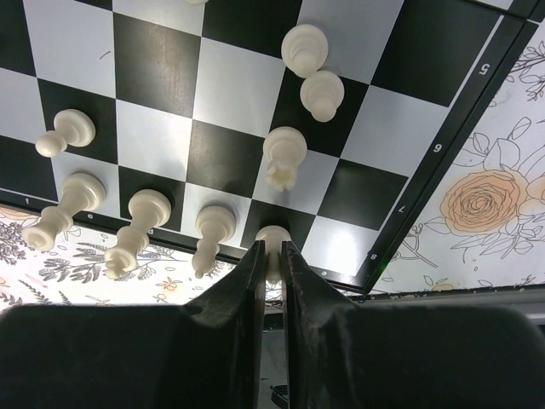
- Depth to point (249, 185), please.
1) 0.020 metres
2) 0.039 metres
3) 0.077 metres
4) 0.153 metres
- 4
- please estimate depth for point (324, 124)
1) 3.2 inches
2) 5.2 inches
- 2
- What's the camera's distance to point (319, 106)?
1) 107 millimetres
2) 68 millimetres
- 1
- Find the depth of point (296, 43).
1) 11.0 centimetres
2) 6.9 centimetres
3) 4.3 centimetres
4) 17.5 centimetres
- 1
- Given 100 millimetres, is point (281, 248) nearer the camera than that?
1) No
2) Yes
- 1
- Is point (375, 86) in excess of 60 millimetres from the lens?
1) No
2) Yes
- 2
